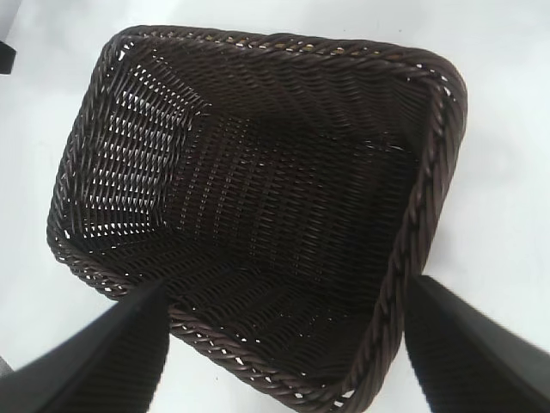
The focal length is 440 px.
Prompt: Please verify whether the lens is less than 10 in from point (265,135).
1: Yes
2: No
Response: 2: No

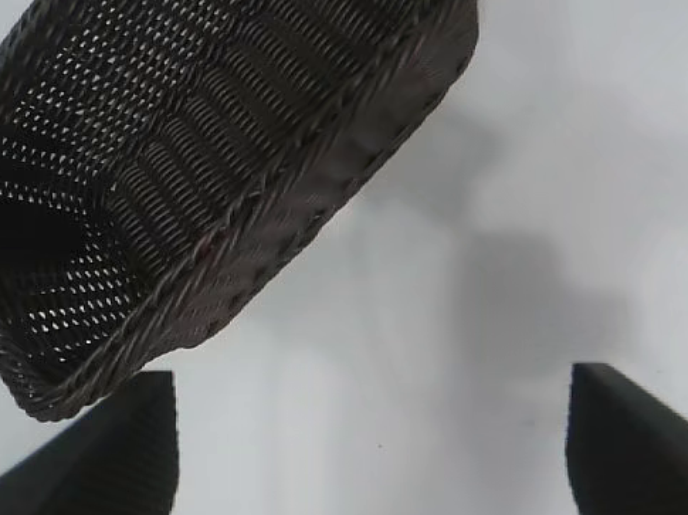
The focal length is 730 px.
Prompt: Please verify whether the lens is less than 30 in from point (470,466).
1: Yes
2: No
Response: 1: Yes

